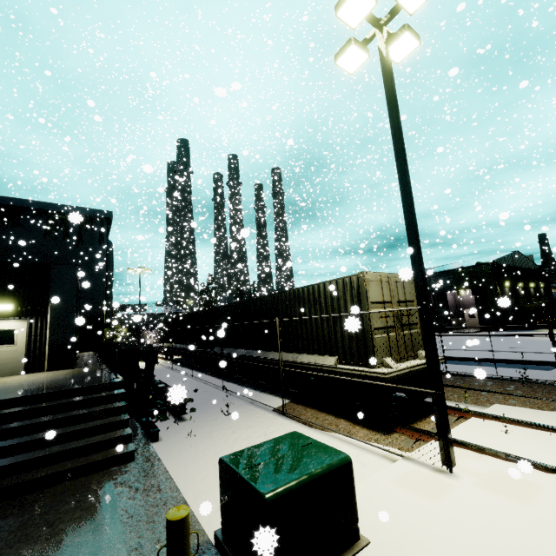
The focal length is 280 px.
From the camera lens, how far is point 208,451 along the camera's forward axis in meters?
6.93

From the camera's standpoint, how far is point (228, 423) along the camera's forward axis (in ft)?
28.8

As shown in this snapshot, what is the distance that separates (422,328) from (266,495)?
421 cm

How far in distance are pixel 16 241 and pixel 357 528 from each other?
33623mm

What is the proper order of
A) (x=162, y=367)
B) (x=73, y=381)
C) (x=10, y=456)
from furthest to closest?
1. (x=162, y=367)
2. (x=73, y=381)
3. (x=10, y=456)

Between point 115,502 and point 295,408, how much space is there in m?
5.68

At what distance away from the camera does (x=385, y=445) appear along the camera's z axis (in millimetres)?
6516

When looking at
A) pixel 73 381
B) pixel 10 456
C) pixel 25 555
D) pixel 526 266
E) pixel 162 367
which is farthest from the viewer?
pixel 526 266

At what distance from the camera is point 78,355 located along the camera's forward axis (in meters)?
22.2

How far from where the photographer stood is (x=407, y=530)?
12.2 ft

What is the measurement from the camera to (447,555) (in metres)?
3.28

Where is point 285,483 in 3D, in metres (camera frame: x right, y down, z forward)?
(0.09, 2.37, 3.21)

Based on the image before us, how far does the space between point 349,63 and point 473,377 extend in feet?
40.1

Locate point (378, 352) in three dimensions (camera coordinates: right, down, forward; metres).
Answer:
(2.74, 2.03, 7.58)

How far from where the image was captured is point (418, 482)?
15.6 ft

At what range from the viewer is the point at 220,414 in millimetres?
9727

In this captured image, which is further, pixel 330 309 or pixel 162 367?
pixel 162 367

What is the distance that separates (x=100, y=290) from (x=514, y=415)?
3171 cm

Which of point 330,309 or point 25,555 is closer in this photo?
point 25,555

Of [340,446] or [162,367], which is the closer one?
[340,446]

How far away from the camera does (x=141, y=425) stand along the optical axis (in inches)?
362

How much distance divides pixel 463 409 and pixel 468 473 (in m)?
3.27

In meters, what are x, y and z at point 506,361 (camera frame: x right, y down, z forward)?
(12.46, 4.56, 15.13)
